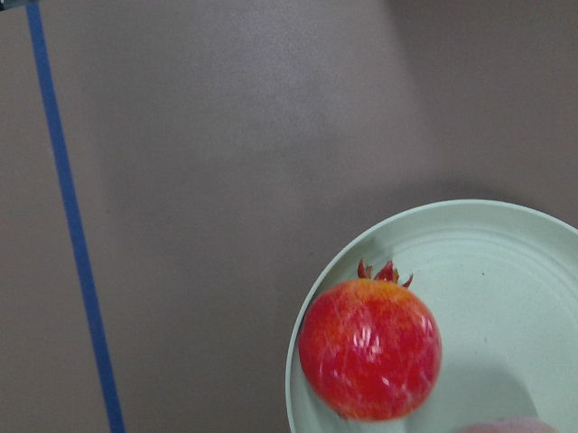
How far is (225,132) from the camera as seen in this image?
0.977 ft

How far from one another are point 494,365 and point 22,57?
0.40m

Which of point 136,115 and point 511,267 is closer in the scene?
point 511,267

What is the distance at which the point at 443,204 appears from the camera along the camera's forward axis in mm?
262

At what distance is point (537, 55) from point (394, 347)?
237 mm

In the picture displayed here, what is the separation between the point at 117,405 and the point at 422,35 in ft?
1.10

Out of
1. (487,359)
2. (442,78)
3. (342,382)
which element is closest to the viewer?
(342,382)

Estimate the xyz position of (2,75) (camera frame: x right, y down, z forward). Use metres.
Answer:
(-0.215, -0.105, 0.310)

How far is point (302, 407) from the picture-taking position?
250 millimetres

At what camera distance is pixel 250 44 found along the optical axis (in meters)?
0.30

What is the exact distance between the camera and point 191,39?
307mm

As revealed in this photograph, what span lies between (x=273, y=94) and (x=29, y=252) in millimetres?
206

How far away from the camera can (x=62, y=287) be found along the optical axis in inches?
11.40

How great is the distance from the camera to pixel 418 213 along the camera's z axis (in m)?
0.26

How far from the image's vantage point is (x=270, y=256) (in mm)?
286

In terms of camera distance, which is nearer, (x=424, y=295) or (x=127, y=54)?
(x=424, y=295)

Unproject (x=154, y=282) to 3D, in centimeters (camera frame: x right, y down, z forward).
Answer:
(-9.3, 4.7, 28.7)

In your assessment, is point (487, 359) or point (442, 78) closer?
point (487, 359)

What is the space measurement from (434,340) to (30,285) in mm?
268

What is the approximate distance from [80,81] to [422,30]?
0.25 meters

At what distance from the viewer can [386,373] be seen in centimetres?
20.3

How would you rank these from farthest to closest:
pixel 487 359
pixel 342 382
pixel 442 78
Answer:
pixel 442 78, pixel 487 359, pixel 342 382

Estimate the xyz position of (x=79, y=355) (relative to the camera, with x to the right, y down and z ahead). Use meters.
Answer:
(-0.143, 0.096, 0.284)
